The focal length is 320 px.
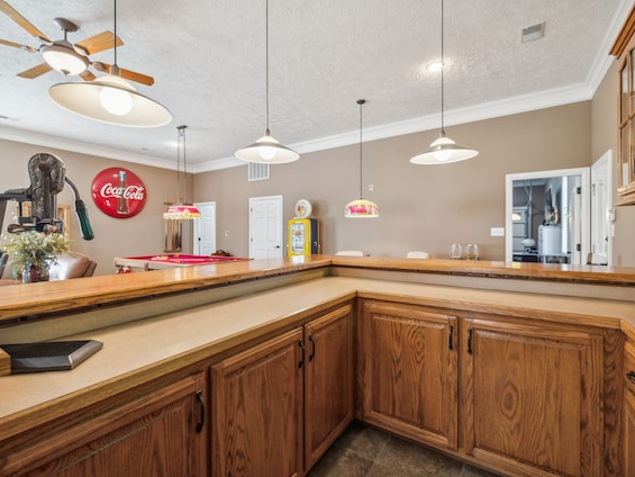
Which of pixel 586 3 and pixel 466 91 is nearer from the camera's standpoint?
pixel 586 3

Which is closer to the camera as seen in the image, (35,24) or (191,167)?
(35,24)

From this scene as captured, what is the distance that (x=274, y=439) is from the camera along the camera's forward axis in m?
1.37

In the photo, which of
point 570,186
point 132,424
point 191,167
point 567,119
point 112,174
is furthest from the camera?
point 191,167

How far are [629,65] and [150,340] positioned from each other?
262cm

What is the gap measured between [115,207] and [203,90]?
12.5ft

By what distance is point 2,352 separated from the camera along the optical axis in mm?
591

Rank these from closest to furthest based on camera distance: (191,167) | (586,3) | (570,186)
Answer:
(586,3), (570,186), (191,167)

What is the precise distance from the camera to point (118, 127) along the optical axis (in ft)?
16.7

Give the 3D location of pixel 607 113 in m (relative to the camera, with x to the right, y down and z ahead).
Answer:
(2.81, -1.22, 3.15)

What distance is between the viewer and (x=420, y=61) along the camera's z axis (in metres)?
3.21

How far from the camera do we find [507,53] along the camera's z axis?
310 centimetres

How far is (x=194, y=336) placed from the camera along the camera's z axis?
117 cm

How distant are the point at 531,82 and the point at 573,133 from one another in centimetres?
83

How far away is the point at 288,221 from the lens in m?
6.16

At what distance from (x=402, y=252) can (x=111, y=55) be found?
439cm

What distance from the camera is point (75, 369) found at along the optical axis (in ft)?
2.88

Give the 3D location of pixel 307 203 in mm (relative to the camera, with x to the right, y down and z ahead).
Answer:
(-194, -648, 5803)

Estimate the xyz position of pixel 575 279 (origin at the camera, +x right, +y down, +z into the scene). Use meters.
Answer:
(1.48, 0.23, 1.86)

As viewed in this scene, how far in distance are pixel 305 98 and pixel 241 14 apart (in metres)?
1.61

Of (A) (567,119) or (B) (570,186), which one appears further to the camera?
(B) (570,186)

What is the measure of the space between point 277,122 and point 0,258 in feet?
14.5

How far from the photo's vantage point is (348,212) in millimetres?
4246
